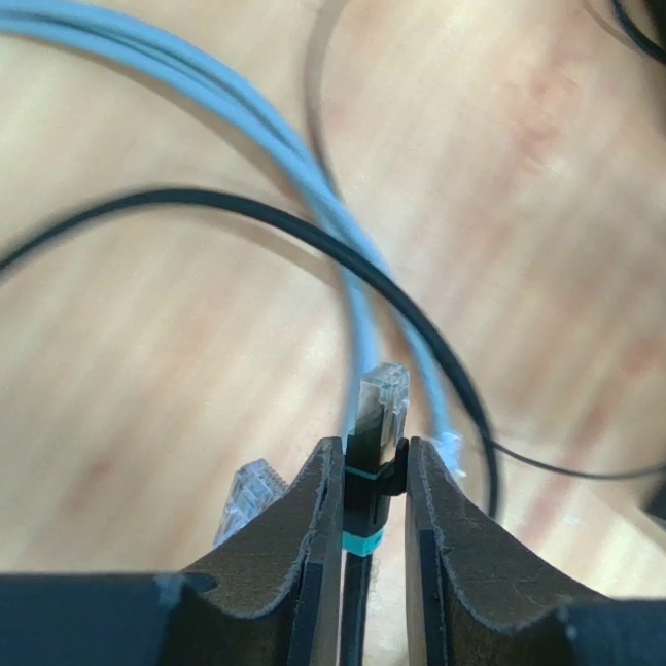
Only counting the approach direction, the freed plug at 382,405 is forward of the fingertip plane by 0.005 metres.
